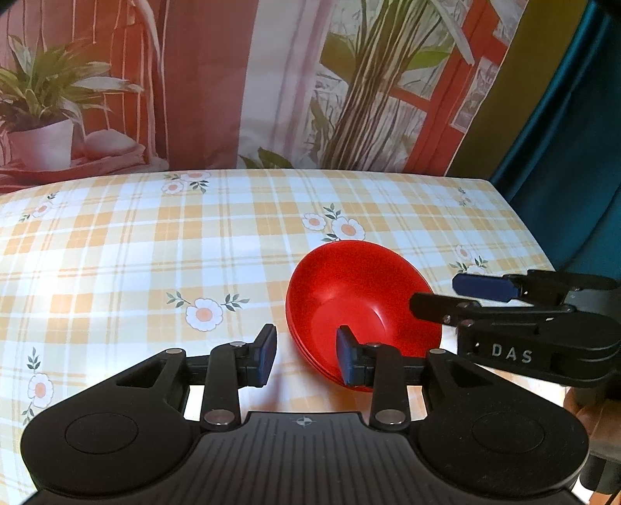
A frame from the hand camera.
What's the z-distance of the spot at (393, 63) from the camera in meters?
Roughly 0.301 metres from the viewpoint.
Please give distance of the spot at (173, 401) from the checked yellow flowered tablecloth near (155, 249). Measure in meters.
They're about 0.200 metres apart.
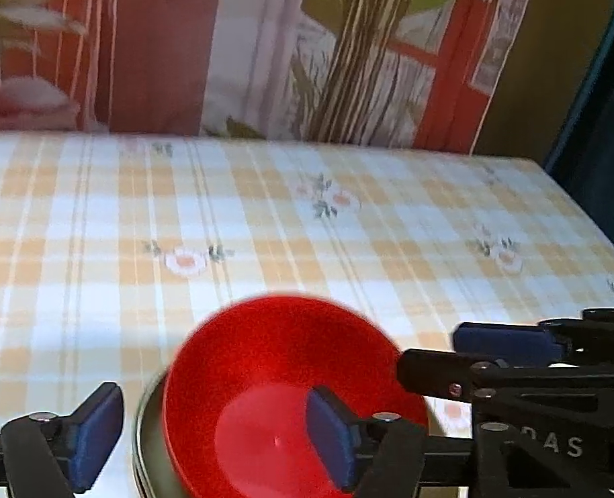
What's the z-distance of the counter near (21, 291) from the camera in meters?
Roughly 0.283 metres from the viewpoint.
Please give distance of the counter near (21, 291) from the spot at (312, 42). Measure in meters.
They're about 0.393 metres apart.
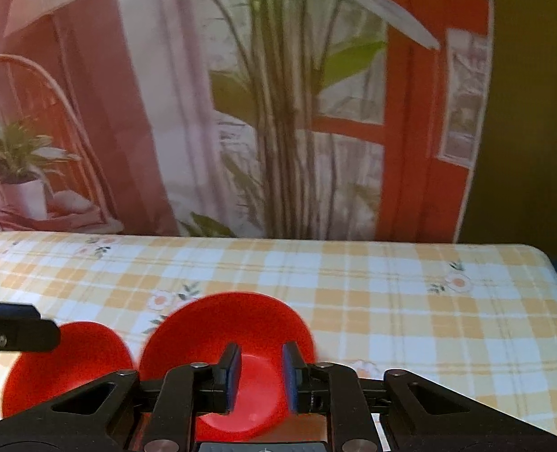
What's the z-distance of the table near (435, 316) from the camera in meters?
Roughly 0.271 metres from the viewpoint.
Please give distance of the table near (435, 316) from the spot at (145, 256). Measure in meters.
They're about 0.320 metres apart.
